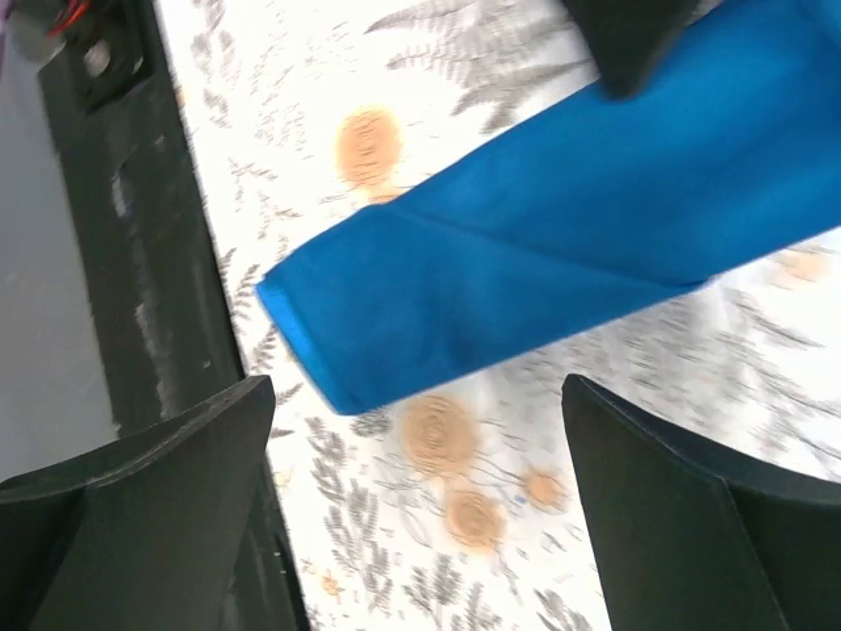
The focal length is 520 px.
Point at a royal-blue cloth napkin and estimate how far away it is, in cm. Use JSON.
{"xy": [591, 216], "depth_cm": 19.5}
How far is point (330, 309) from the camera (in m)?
0.24
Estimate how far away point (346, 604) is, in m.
0.28
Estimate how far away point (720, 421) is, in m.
0.20
